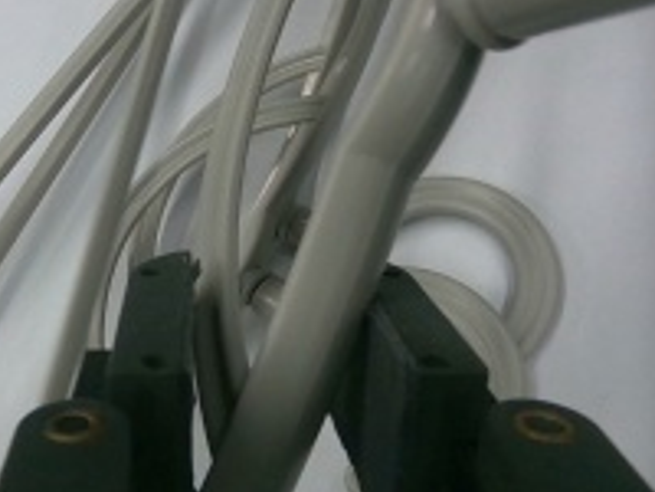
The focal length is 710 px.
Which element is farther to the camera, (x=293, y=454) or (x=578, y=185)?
(x=578, y=185)

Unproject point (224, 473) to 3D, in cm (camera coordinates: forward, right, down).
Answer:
(8.6, -1.3, 2.8)

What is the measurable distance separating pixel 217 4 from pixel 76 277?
12.7 cm

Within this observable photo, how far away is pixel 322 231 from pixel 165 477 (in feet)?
0.11

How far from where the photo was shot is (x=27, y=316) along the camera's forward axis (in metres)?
0.25

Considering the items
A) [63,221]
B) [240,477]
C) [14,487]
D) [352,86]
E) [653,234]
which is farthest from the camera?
[63,221]

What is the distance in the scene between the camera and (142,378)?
0.07 metres

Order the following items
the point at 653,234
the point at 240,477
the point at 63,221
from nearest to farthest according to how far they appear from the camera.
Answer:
1. the point at 240,477
2. the point at 653,234
3. the point at 63,221

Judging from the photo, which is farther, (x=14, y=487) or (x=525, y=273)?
(x=525, y=273)

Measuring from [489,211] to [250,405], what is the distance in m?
0.14

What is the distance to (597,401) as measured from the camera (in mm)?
194

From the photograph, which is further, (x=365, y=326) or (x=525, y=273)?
(x=525, y=273)

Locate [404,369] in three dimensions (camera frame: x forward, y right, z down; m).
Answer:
(0.077, 0.008, 0.013)

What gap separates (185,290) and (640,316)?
0.14 m

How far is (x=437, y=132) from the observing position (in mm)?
83

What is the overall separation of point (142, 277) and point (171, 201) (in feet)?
0.49

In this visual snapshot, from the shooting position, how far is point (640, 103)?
0.730 ft

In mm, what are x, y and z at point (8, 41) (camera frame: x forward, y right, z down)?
(317, -150, -97)

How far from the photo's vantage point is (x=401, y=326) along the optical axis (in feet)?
0.28

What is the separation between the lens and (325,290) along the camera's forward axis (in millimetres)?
87

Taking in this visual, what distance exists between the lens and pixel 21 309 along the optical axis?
256 millimetres

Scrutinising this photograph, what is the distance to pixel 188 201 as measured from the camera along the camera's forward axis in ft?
0.82

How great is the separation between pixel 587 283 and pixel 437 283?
0.04 m
